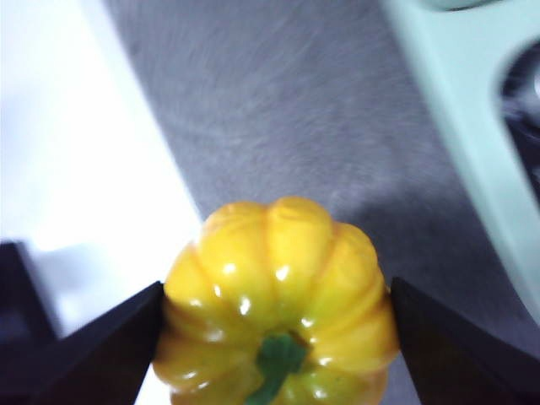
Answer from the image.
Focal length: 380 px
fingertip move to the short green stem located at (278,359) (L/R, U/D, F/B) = 0 centimetres to the left, 0 centimetres down and 3 centimetres back
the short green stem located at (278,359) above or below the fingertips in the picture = below
